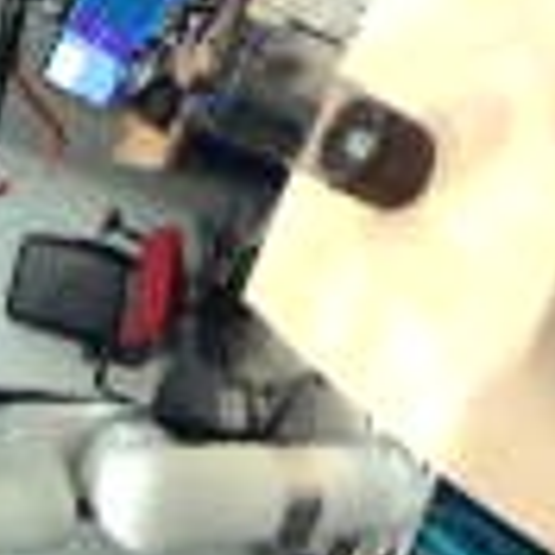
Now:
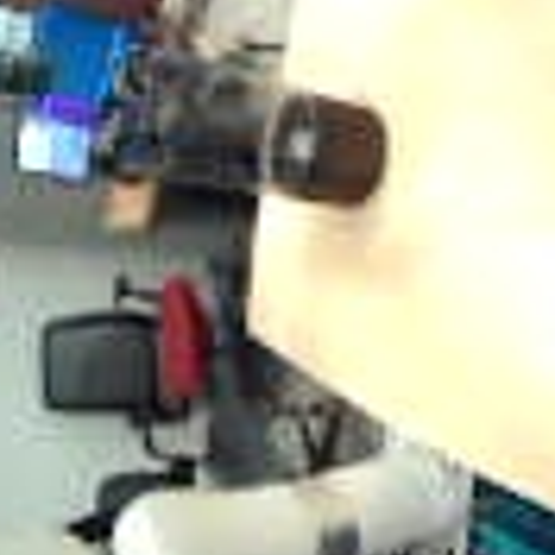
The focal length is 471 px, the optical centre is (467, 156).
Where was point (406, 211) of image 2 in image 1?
[437, 226]
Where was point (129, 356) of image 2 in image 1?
[101, 289]
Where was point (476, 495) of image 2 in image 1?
[436, 497]
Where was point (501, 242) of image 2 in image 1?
[522, 277]
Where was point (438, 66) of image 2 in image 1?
[499, 106]
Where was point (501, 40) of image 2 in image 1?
out of view
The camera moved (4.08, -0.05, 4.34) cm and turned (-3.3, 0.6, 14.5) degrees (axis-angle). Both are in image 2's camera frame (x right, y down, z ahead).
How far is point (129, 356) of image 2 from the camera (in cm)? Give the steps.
Match in image 1: (101, 289)
Lens distortion: too large to triangulate
Depth by eye ≈ 164.3 cm
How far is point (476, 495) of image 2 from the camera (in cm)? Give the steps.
Match in image 1: (436, 497)
Lens distortion: too large to triangulate
Depth by eye ≈ 41.0 cm
